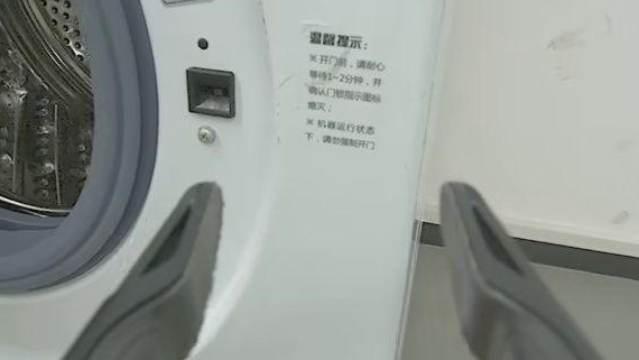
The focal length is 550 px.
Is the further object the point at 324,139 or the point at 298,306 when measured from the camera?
the point at 298,306

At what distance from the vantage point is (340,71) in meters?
0.212

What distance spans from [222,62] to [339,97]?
6.1 cm

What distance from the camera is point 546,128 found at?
815 millimetres

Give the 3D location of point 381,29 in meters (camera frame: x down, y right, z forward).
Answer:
(-0.055, 0.023, 0.201)

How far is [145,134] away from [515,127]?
67.5 cm

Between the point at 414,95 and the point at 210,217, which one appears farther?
the point at 414,95

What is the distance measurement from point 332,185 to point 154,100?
0.099 m

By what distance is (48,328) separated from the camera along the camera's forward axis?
377 millimetres

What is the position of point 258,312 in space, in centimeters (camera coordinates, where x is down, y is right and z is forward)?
(6.8, -3.2, 28.7)

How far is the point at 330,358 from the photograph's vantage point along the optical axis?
291 millimetres

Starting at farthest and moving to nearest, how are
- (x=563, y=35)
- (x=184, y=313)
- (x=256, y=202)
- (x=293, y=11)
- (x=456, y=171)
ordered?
(x=456, y=171) → (x=563, y=35) → (x=256, y=202) → (x=293, y=11) → (x=184, y=313)

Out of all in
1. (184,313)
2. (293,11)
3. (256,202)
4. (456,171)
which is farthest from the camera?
(456,171)

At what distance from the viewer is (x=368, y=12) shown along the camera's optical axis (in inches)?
7.84

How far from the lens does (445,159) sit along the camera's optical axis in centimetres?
88.5

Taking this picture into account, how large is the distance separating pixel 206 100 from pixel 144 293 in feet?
0.605

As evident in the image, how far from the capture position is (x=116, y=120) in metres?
0.271

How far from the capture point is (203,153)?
27.2 centimetres

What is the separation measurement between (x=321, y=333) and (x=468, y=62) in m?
0.620

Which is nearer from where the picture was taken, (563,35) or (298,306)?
(298,306)

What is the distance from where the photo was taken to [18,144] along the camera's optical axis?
638mm

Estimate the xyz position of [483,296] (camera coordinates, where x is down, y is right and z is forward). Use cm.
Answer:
(1.8, 2.6, 8.6)

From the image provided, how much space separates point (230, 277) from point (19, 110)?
19.76 inches
